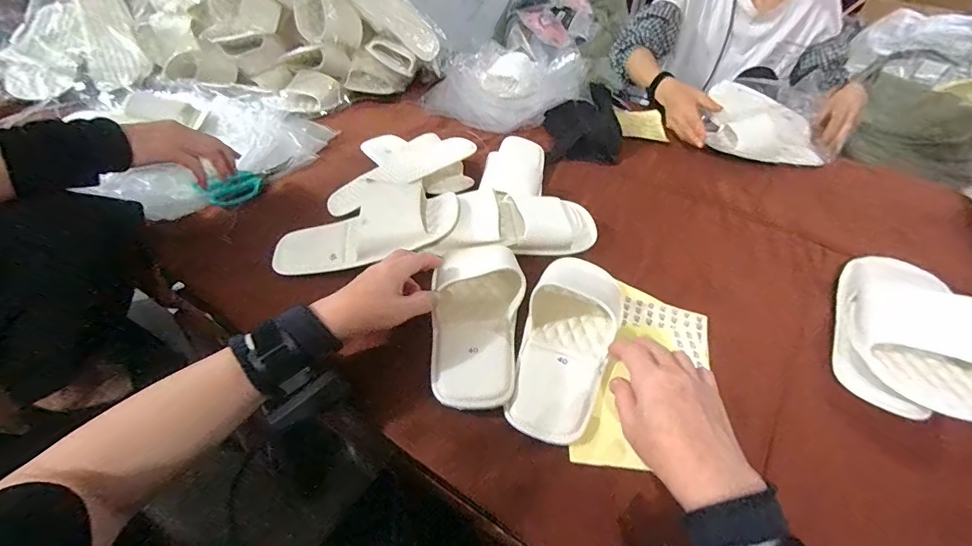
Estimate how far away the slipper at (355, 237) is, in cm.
55.0
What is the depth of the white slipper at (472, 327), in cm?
48.2
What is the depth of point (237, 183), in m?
0.68
